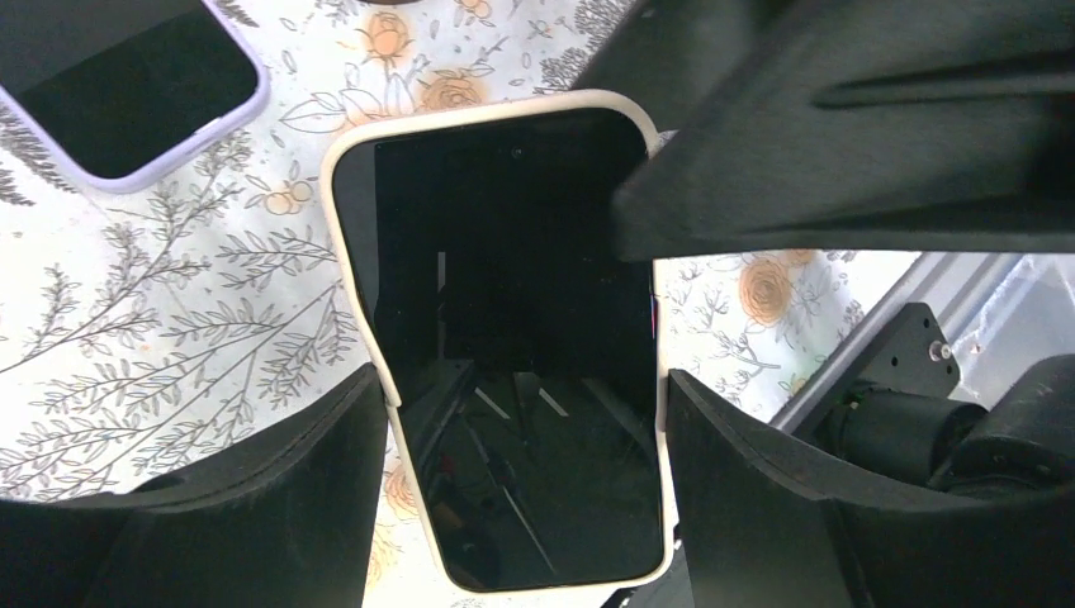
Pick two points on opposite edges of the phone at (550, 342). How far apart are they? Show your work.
Real size ≈ 7.2 cm
Edges: (369, 351), (660, 337)
Size in pixels = √((660 - 369)² + (351 - 337)²) = 291 px
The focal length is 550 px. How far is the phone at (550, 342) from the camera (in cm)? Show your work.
Depth = focal length × real size / size in pixels = 550 × 7.2 / 291 = 13.6 cm
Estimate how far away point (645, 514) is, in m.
0.161
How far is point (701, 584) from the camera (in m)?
0.113
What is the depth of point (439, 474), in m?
0.155
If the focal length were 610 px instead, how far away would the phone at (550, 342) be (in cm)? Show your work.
Depth = focal length × real size / size in pixels = 610 × 7.2 / 291 = 15.1 cm
